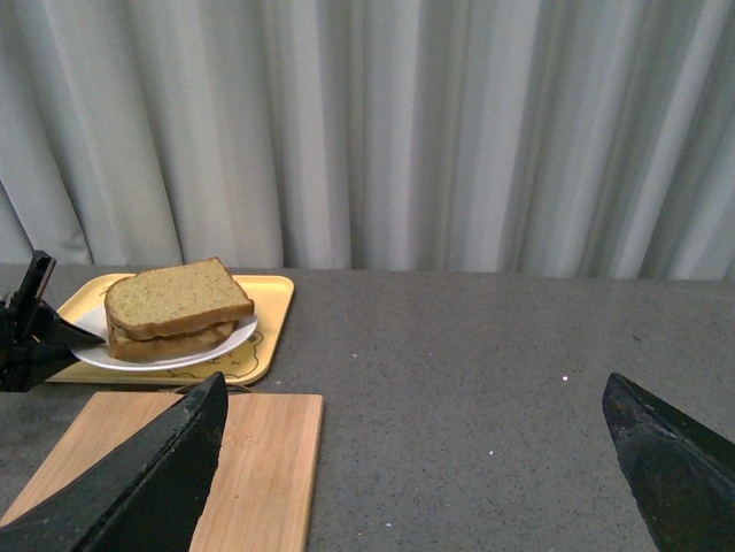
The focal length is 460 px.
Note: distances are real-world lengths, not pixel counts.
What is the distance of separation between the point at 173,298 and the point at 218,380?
447 millimetres

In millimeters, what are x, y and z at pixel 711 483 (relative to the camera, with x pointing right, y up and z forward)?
(54, -32, 72)

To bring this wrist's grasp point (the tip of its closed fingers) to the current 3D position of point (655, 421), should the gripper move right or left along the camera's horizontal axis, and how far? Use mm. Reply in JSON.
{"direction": "right", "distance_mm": 45}

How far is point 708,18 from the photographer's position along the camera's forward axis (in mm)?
543

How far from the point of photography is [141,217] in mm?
694

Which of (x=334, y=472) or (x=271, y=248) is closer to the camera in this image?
(x=334, y=472)

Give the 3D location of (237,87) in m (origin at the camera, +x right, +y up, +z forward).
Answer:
(-0.173, 0.255, 0.599)

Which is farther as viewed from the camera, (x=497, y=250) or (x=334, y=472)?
(x=497, y=250)

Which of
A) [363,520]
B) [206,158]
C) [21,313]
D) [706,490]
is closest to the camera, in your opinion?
[706,490]

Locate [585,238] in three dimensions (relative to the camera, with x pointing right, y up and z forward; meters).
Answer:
(0.337, 0.067, 0.708)

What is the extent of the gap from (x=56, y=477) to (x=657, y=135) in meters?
0.797

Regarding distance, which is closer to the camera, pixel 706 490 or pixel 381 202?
pixel 706 490

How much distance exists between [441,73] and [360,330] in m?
0.364

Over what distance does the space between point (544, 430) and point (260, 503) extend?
0.909ft

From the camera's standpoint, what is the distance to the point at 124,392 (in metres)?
0.478

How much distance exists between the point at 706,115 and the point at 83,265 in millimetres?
964

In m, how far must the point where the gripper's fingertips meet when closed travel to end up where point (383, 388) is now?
0.412

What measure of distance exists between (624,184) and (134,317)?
0.684 meters

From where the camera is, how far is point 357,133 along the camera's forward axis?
2.206ft

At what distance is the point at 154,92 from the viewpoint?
625mm

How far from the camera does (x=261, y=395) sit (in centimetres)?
47.3

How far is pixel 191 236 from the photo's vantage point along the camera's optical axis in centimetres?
73.0

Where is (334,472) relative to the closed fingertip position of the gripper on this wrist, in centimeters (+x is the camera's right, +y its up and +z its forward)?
(-3.8, -14.8, 30.9)

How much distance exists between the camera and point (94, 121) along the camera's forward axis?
0.602 m

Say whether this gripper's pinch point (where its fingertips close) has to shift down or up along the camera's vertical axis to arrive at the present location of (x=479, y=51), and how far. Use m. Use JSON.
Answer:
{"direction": "up", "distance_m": 0.325}

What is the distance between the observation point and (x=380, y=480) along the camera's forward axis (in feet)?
1.316

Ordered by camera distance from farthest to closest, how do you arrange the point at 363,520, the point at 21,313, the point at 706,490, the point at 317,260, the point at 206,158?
the point at 317,260 > the point at 206,158 > the point at 21,313 > the point at 363,520 > the point at 706,490
